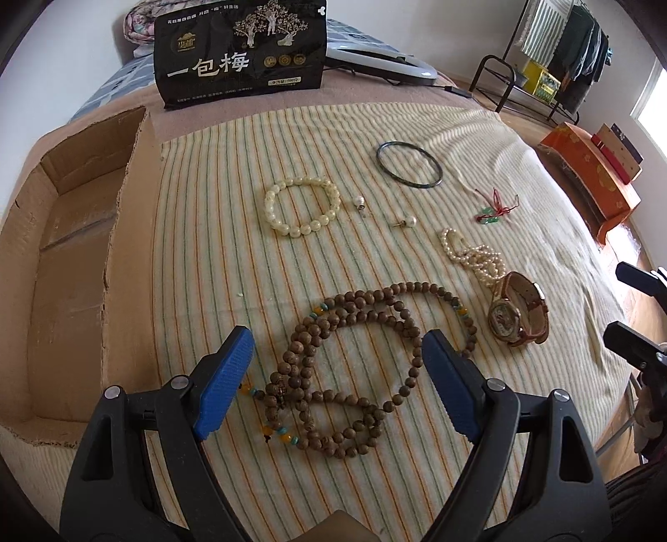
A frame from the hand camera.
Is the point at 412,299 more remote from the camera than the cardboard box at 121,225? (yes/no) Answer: Yes.
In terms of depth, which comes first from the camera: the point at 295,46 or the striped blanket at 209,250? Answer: The striped blanket at 209,250.
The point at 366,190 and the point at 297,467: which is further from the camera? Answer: The point at 366,190.
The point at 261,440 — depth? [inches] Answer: 4.3 inches.
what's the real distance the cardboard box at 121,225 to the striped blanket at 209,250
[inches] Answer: 2.7 inches.
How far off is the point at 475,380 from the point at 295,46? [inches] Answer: 15.1 inches.
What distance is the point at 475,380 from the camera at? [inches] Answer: 2.9 inches.
